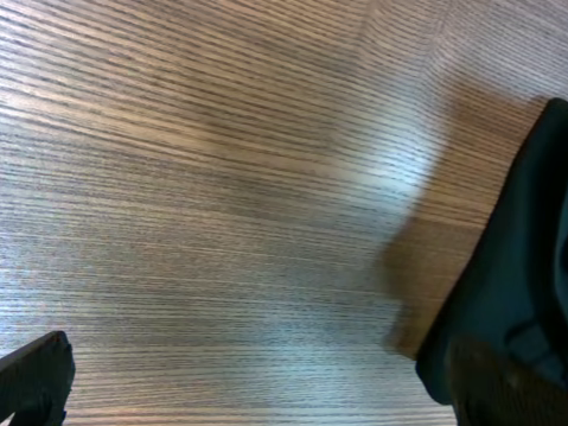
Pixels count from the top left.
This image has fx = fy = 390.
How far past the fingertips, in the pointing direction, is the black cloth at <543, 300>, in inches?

4.5

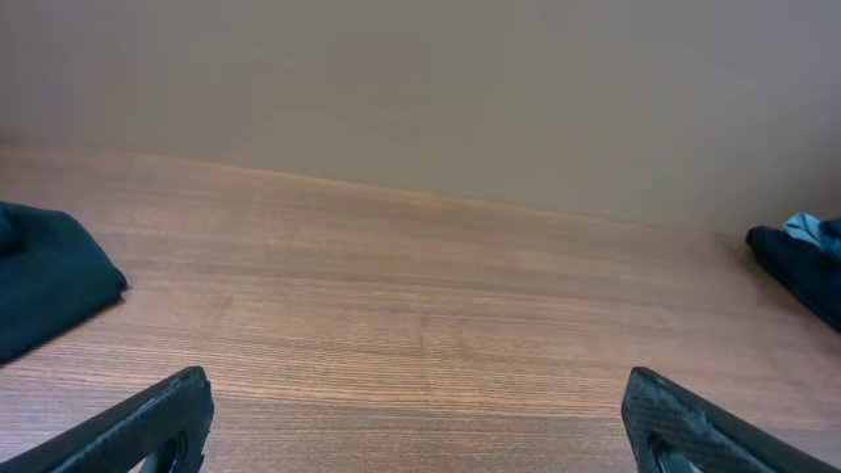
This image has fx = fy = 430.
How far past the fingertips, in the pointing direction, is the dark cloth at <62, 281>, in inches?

7.9

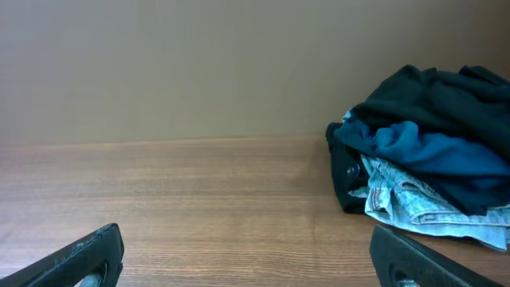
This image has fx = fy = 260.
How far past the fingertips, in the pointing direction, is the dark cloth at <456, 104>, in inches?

10.3

